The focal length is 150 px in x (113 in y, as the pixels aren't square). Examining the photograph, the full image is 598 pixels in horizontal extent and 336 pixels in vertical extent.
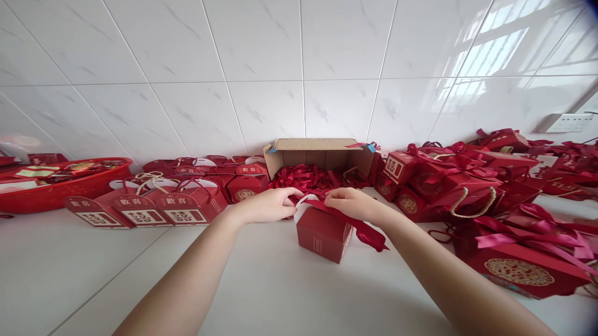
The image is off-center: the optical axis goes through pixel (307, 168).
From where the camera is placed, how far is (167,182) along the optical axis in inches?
15.61

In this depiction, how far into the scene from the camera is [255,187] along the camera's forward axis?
41.6 centimetres

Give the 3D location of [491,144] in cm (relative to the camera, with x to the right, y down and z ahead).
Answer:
(70.9, -12.3, 57.1)

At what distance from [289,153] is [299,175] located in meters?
0.165

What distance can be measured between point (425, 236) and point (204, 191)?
45.2 cm

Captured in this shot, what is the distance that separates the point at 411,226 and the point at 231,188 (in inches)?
16.60

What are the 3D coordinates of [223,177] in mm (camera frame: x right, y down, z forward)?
(-277, 39, 482)

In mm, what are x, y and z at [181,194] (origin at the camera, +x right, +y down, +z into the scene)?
(-281, 76, 326)

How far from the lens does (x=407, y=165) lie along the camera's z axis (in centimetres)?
36.7

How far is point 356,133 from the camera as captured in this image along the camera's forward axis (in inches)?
23.54

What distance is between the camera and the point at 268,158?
0.510m

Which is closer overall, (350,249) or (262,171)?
(350,249)

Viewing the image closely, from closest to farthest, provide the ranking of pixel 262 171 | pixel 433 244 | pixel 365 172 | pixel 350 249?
pixel 433 244 < pixel 350 249 < pixel 262 171 < pixel 365 172

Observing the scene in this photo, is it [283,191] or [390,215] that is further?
[283,191]

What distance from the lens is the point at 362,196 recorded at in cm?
22.1

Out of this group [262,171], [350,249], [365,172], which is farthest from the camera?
[365,172]

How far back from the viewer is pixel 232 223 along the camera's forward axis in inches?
7.26

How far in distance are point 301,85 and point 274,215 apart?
537 mm

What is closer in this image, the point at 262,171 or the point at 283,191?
the point at 283,191

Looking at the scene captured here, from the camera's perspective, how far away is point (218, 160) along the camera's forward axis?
0.619 m

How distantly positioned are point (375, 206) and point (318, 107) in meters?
0.499

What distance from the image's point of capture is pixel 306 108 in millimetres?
540

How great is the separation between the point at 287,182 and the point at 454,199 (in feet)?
1.434
